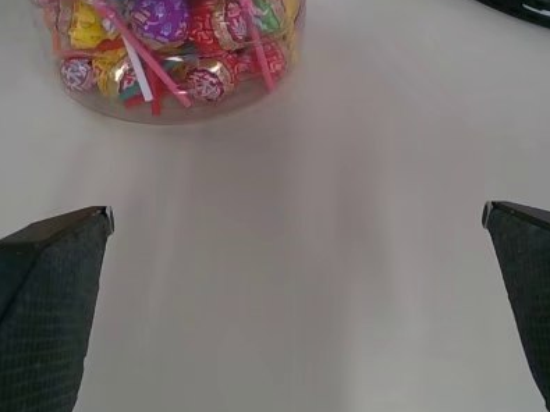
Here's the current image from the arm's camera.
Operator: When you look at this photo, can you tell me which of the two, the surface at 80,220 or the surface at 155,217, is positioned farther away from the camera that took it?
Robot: the surface at 155,217
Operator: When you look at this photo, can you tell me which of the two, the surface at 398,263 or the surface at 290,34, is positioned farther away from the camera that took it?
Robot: the surface at 290,34
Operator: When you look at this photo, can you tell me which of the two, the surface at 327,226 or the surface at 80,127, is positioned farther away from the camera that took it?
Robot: the surface at 80,127
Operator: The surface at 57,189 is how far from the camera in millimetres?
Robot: roughly 230 mm
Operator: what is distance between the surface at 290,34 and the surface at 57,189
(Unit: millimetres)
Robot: roughly 131 mm
